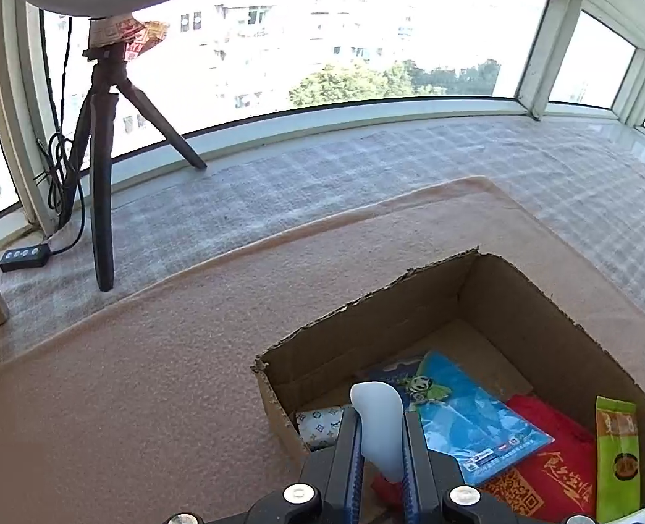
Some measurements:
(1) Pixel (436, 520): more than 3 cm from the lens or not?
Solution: yes
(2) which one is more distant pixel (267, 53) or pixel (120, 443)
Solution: pixel (267, 53)
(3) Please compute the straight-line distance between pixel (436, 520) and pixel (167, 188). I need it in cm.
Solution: 41.5 cm
